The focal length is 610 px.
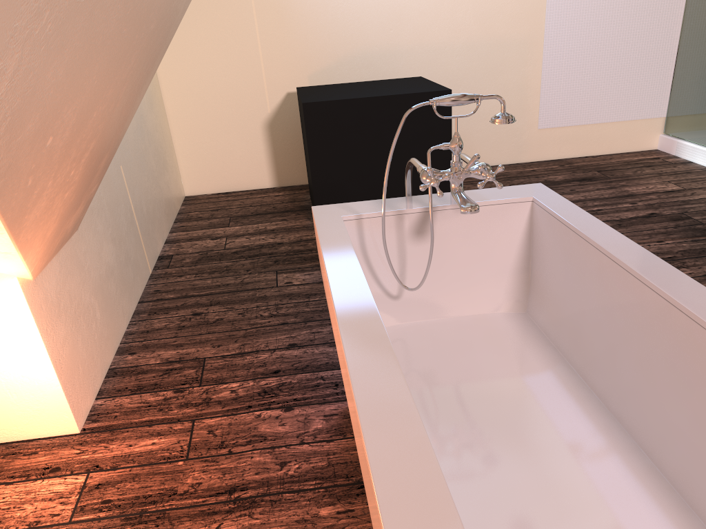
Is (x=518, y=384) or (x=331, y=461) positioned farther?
(x=331, y=461)

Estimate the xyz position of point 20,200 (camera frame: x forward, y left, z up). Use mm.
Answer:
(1150, 626, 166)

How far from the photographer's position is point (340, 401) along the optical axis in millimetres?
2164

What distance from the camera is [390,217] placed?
1.95 metres

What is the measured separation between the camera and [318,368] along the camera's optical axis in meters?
2.37

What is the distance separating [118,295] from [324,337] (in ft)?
3.14

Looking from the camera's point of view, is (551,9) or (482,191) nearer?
(482,191)

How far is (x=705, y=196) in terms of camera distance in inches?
153

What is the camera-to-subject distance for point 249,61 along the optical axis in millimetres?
4400

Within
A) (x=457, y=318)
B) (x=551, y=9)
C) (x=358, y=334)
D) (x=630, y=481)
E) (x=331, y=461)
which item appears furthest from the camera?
(x=551, y=9)

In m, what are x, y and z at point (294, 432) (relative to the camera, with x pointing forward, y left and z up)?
(2.03, 0.19, -0.48)

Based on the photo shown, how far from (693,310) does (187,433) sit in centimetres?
156

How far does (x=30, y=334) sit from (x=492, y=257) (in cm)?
149

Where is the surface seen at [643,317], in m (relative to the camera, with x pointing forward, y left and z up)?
(1.40, -0.67, -0.07)

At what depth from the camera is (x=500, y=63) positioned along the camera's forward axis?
4.62m

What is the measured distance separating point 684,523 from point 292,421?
4.01 ft

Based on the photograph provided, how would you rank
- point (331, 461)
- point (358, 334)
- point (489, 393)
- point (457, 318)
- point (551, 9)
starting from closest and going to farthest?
point (358, 334) → point (489, 393) → point (331, 461) → point (457, 318) → point (551, 9)

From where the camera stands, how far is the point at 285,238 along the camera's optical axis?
3.73 m

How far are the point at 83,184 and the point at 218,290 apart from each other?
130 centimetres

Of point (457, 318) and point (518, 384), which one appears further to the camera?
point (457, 318)

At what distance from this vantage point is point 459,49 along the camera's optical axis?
4.54m

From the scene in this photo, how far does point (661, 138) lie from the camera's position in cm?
501

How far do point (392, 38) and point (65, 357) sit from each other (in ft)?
11.1
